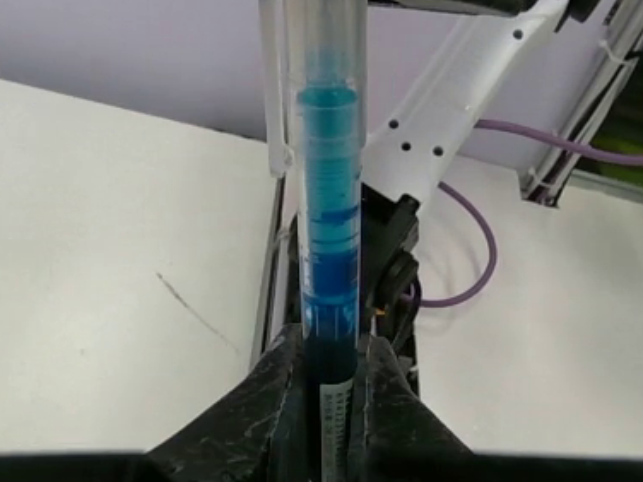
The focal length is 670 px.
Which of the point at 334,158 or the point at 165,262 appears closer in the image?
the point at 334,158

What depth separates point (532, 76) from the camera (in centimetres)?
70.8

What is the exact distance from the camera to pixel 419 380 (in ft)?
1.788

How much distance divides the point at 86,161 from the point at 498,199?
43.3 cm

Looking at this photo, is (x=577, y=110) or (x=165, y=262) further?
(x=577, y=110)

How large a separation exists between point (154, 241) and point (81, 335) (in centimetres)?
11.3

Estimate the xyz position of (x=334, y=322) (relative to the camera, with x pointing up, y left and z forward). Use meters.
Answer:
(-0.013, -0.002, 0.109)

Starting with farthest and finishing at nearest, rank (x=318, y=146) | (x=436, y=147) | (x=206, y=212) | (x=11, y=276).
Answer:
1. (x=206, y=212)
2. (x=11, y=276)
3. (x=436, y=147)
4. (x=318, y=146)

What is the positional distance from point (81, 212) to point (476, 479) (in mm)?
588

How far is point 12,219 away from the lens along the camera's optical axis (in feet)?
1.828

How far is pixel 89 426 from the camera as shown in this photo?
0.444 meters

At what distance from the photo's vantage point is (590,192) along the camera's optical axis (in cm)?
82.1

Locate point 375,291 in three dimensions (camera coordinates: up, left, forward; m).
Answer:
(-0.034, -0.036, 0.446)

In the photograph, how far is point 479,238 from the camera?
696 millimetres

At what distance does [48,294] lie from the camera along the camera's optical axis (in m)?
0.512

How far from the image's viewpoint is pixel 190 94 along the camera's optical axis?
0.734 meters

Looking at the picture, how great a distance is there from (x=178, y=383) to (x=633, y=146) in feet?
8.897

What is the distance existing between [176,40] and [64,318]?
1.065ft

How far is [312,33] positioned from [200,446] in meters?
0.054

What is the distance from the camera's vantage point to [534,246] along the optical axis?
713 mm

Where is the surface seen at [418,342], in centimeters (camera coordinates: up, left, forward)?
(-8.8, -8.4, 57.4)

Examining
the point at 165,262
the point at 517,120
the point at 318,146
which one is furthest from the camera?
the point at 517,120

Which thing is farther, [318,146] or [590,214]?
[590,214]
